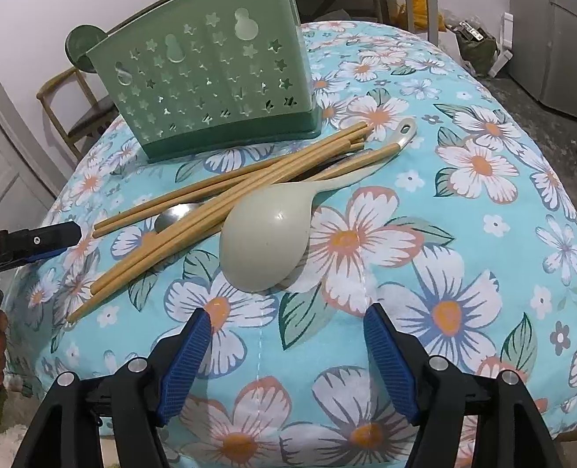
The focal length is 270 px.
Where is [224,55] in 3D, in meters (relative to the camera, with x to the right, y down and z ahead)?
(-0.047, -0.133, 0.165)

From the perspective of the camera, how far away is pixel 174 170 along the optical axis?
0.709 ft

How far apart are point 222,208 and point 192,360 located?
9.9 cm

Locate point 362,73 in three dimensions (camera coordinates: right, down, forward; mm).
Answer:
(86, -186, 265)

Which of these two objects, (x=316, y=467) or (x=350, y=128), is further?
(x=350, y=128)

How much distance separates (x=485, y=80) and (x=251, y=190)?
6.641 ft

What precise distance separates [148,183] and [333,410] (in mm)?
229

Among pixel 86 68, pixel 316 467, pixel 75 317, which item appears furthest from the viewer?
pixel 86 68

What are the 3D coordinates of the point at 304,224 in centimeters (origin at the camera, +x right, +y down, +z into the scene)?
(0.8, -0.5, 13.6)

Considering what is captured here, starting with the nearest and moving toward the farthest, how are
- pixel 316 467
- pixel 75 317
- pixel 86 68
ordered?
pixel 316 467 → pixel 75 317 → pixel 86 68

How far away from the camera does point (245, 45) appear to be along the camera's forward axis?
0.16 m

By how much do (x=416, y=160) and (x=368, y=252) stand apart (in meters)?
0.08

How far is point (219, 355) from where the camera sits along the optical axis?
0.387ft

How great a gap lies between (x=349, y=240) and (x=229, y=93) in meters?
0.15

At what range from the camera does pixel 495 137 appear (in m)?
0.17

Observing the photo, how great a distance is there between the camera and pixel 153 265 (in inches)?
6.35

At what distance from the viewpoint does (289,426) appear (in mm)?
97

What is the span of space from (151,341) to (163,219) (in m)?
0.09

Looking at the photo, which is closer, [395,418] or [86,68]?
[395,418]

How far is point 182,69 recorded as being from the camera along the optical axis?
0.17 m

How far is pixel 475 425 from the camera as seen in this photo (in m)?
0.08

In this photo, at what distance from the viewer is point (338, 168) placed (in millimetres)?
170
